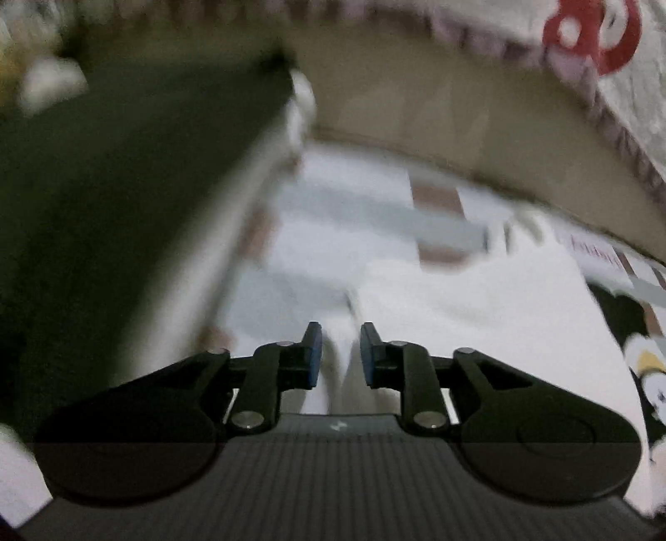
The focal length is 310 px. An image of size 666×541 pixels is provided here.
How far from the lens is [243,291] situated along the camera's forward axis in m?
0.246

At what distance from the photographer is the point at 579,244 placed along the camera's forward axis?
0.411 m

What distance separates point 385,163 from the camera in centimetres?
43.9

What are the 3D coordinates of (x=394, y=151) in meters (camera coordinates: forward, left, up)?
(0.445, -0.094, 0.169)

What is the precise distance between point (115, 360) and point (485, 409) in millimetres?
149

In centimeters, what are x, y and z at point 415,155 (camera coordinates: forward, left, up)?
(44.3, -12.5, 16.4)

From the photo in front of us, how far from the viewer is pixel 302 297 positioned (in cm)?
25.3

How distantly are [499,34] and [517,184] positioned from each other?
247 millimetres

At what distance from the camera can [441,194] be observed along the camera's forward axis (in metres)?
0.407

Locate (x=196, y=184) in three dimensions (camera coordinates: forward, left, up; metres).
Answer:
(0.184, 0.088, 0.051)

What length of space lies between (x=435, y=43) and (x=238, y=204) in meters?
0.324

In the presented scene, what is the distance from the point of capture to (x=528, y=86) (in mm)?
322

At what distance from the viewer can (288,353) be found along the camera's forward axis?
10.0 centimetres

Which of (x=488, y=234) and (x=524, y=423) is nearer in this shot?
(x=524, y=423)

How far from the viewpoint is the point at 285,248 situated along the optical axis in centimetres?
28.9

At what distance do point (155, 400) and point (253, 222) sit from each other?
25.8cm

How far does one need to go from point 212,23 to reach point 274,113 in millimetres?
214

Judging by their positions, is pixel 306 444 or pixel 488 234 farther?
pixel 488 234

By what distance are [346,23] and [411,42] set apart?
87 millimetres

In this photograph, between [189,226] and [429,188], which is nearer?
[189,226]

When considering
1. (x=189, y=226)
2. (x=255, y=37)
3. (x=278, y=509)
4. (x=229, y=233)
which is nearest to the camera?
(x=278, y=509)

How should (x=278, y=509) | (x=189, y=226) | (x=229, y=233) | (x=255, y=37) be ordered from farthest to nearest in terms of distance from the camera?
1. (x=255, y=37)
2. (x=229, y=233)
3. (x=189, y=226)
4. (x=278, y=509)

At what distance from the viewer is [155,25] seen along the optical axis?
12.10 inches
